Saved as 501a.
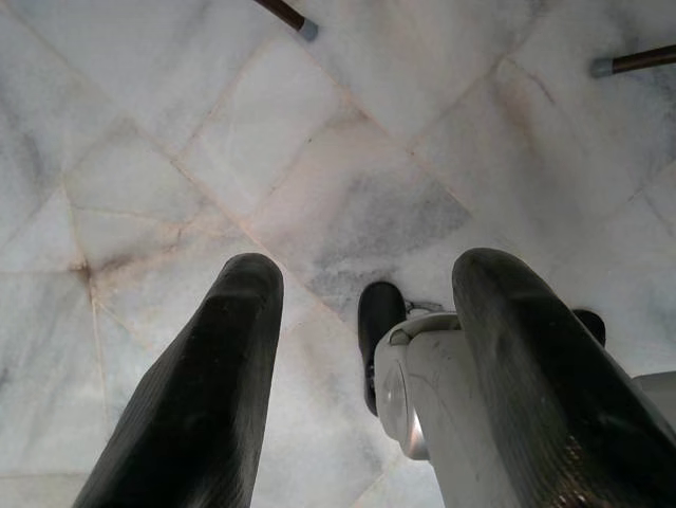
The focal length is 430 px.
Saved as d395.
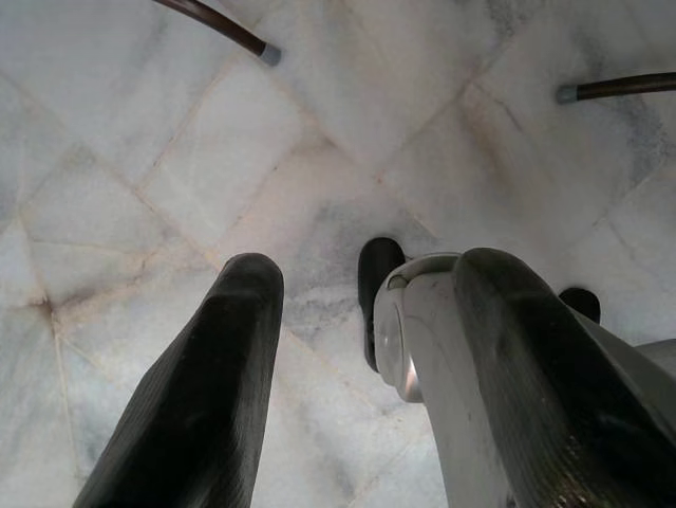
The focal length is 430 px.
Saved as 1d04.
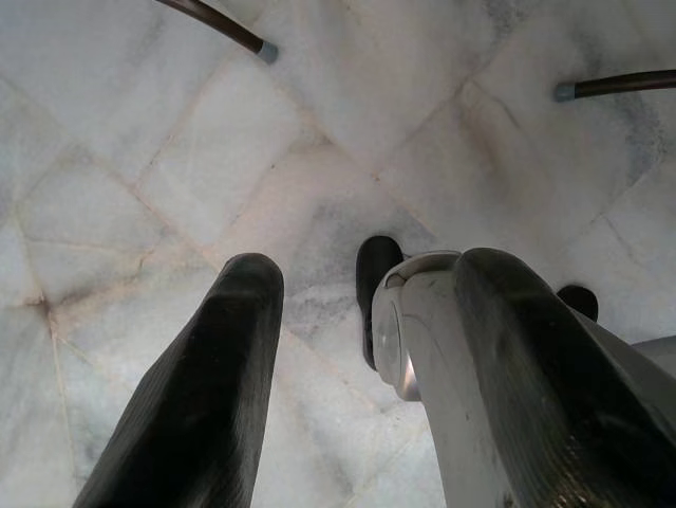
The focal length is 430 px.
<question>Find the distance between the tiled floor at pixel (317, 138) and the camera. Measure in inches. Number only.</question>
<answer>24.7</answer>
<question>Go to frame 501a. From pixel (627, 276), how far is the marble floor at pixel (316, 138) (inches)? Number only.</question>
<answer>19.9</answer>
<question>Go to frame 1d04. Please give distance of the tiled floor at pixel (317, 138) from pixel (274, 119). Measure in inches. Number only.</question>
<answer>2.7</answer>
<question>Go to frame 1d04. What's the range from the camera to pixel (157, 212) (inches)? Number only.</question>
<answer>25.1</answer>
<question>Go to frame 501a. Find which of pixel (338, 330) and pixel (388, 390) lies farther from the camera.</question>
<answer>pixel (338, 330)</answer>
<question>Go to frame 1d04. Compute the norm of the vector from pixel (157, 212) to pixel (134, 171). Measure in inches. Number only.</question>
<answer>2.7</answer>
